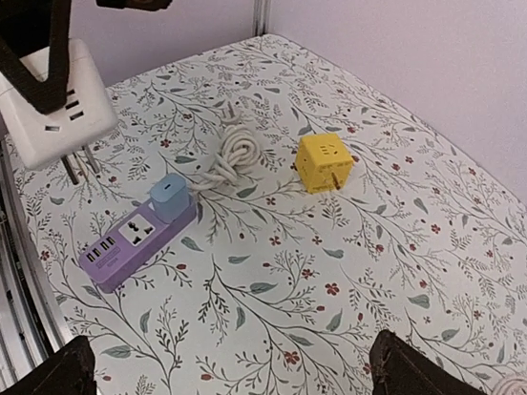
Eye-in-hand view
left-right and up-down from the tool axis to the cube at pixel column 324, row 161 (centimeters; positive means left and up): [-12.5, -5.2]
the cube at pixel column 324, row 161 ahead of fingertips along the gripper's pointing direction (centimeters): 32.5
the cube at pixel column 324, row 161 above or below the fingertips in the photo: above
